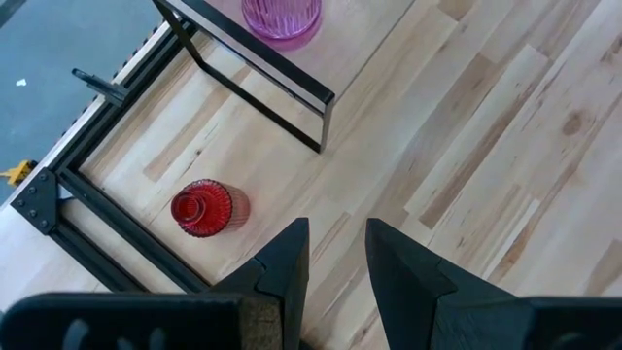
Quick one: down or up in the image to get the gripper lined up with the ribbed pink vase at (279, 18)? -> up
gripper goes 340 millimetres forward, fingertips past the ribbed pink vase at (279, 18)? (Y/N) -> Y
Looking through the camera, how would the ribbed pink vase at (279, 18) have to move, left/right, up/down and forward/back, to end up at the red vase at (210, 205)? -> left: 73 millimetres; down: 142 millimetres; forward: 72 millimetres
